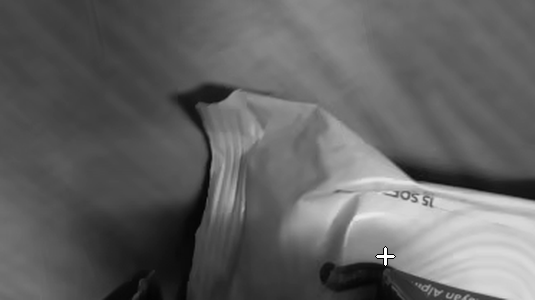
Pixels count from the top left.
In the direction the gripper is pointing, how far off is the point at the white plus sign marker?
About 0.7cm.
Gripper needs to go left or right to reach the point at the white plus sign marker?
I'm going with right.
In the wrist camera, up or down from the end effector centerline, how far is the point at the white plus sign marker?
Roughly 0.4cm up.
